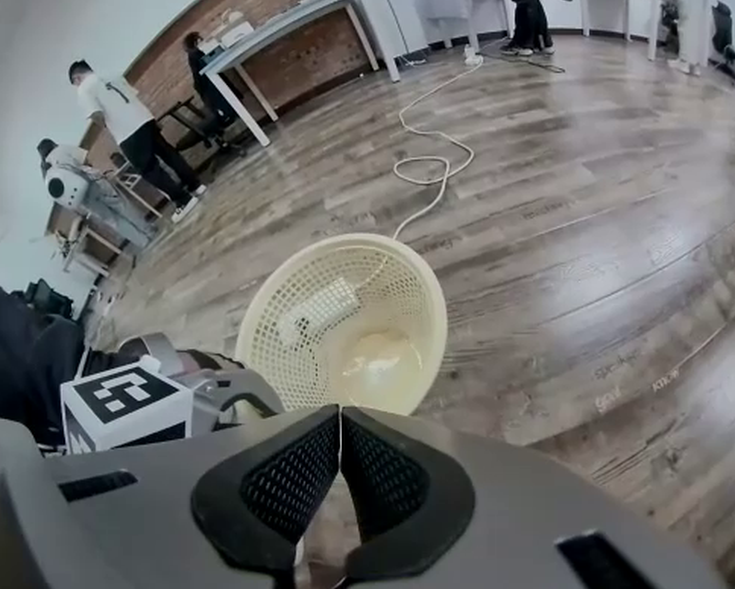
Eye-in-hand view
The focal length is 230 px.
### What's the difference between how far point <324, 135> is and how far point <477, 330> is from the camera?
It's 29.5 in farther away.

### What's the difference between how far point <169, 126> is and how far point <152, 393> is from the camera?
It's 55.1 in farther away.

### does point <152, 267> sit further than 100 in away from the lens
(yes/no)
No

### Which is nearer in depth, point <363, 202> or point <160, 144>?
Point <363, 202> is nearer.

### Q: distance between point <169, 126> and point <152, 393>?
It comes to 114.6 in.

### Point <152, 267> and point <363, 202>: distance?
~69.0 in

